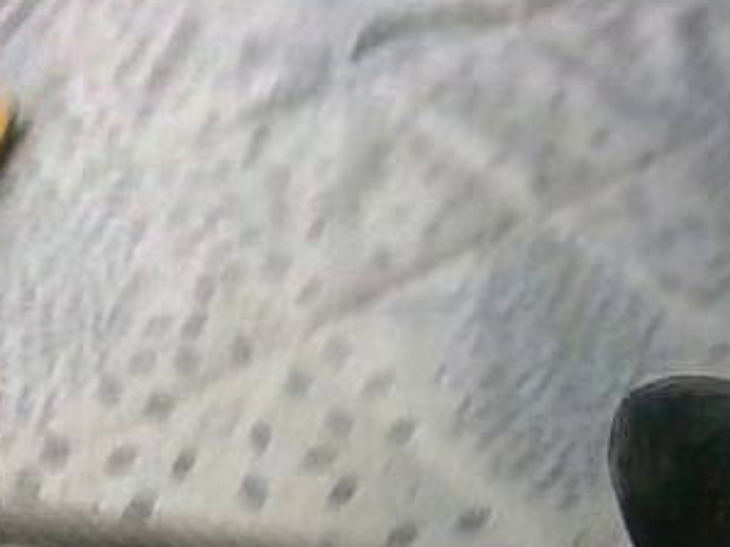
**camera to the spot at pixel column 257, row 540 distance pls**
Approx. 23.3cm.

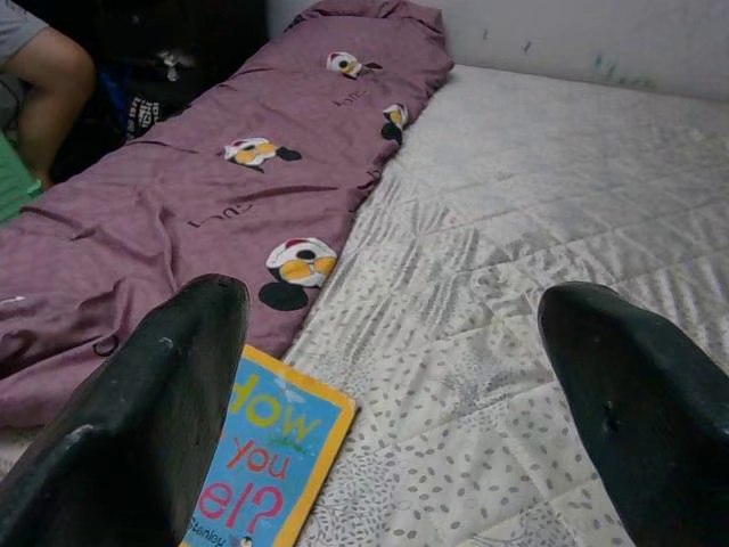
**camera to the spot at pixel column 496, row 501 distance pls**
Approx. 39.2cm.

